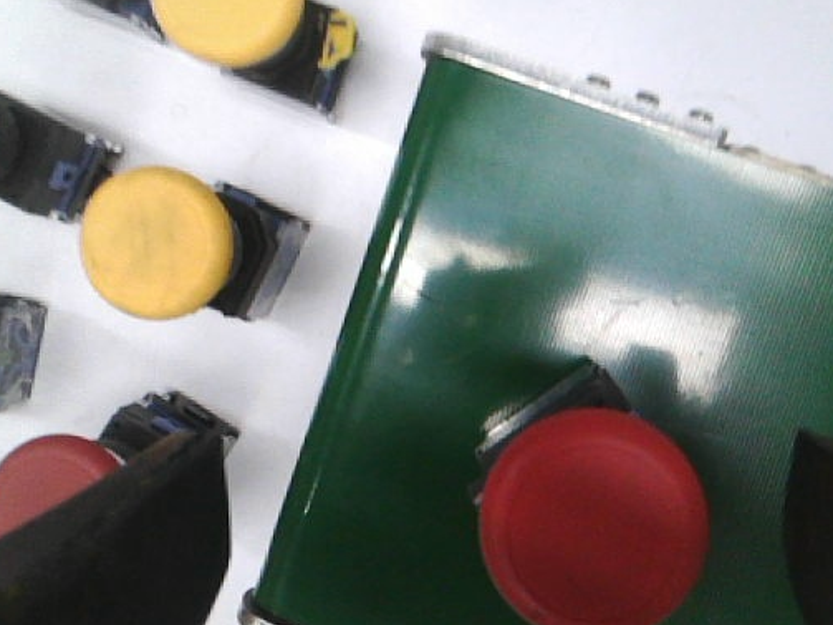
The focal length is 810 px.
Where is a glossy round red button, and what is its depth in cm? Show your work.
Position in the image: (595, 524)
Edge pixels: (511, 443), (676, 608)
Size in the image = sqrt((676 - 511)^2 + (608 - 443)^2) = 233 px
Physical size ≈ 4.0 cm
Distance from the camera = focal length * physical size / size in the image = 810 * 4.0 / 233 = 13.9 cm
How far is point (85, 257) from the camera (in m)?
0.21
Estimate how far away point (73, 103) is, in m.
0.28
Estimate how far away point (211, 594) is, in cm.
9.4
